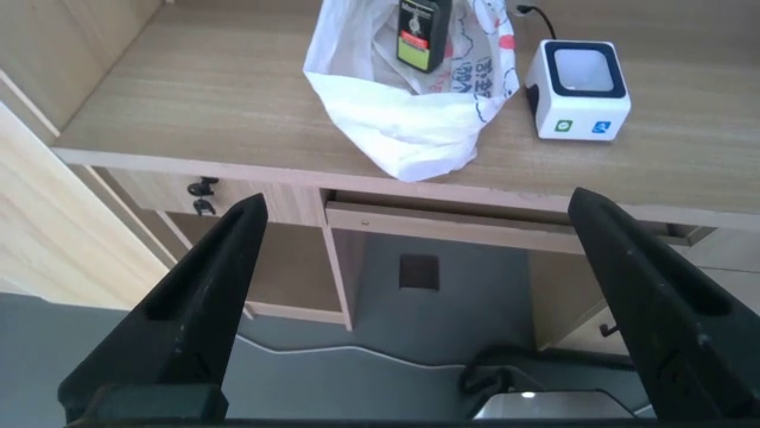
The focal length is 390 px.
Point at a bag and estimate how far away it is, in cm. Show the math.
Location: (404, 96)
Edges: (314, 90), (517, 90)
Span in the image = 517 − 314 = 203 px
True span ≈ 22.5 cm
Distance = focal length × true span ÷ span in the image = 390 × 22.5 ÷ 203 = 43.2 cm
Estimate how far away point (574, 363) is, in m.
1.002
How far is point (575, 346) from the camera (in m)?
0.916
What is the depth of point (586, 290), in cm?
77.4
